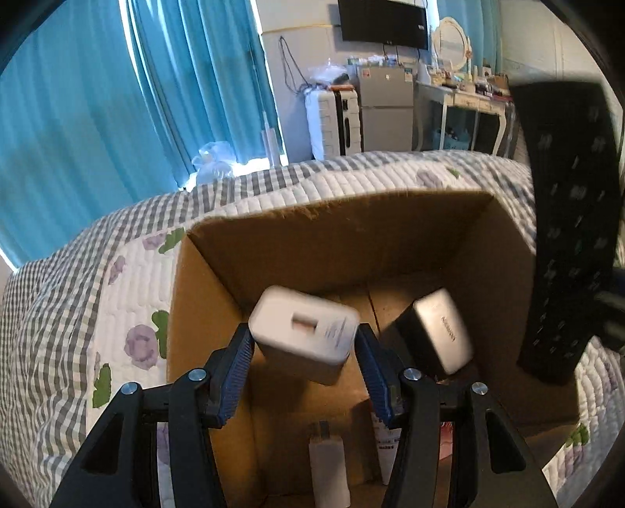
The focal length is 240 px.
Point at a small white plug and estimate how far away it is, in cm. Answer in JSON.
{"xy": [326, 465], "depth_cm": 11.1}
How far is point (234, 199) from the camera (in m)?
0.31
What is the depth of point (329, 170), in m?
0.32
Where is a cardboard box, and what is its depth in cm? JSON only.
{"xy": [219, 305], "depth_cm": 15.5}
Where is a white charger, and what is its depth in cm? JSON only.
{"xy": [305, 334], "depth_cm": 10.0}
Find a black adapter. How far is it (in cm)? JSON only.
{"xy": [434, 336], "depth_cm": 15.2}
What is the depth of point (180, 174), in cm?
174.9
